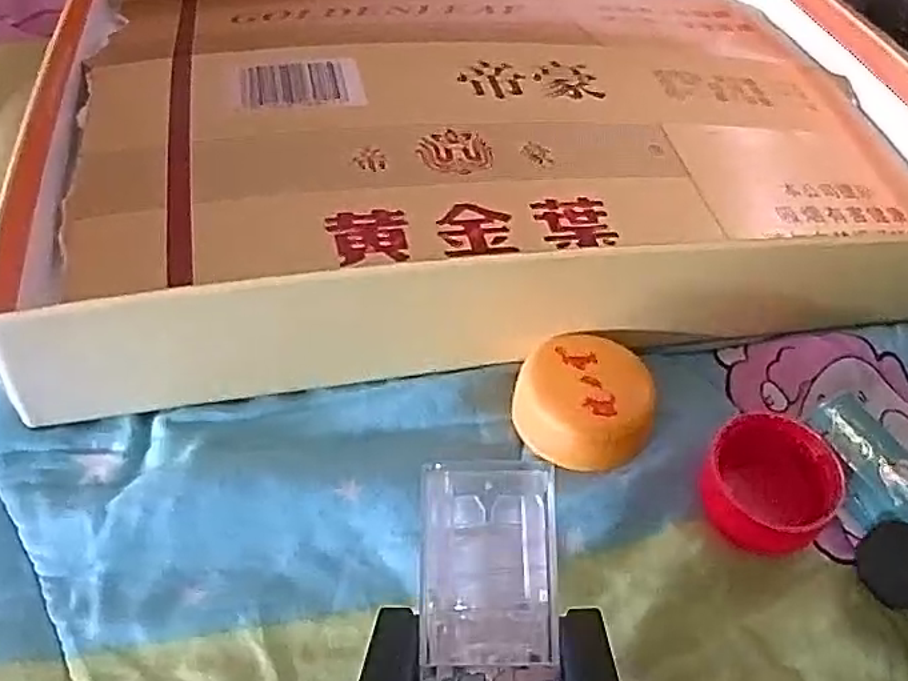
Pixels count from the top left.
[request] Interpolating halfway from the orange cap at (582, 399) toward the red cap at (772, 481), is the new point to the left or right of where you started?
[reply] Right.
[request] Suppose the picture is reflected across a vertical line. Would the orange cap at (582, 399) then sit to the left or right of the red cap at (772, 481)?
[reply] Right.
